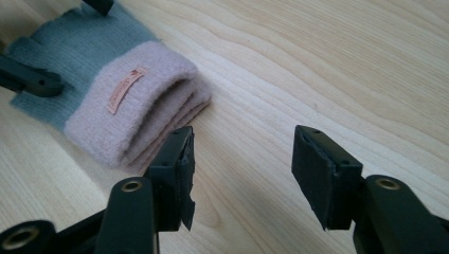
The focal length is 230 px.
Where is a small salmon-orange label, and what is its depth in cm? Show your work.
Pixel: (125, 84)
Edges: (108, 109), (140, 68)
Span in the image = √((140 - 108)² + (109 - 68)²) = 52 px
Physical span ≈ 3.0 cm
Distance = focal length × physical span / span in the image = 230 × 3.0 / 52 = 13.3 cm
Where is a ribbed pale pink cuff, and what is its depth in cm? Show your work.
Pixel: (147, 96)
Edges: (88, 153), (182, 57)
Span in the image = √((182 - 88)² + (153 - 57)²) = 134 px
Physical span ≈ 7.8 cm
Distance = focal length × physical span / span in the image = 230 × 7.8 / 134 = 13.4 cm
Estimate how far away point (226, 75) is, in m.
0.177
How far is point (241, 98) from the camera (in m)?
0.168
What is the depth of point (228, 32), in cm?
19.4
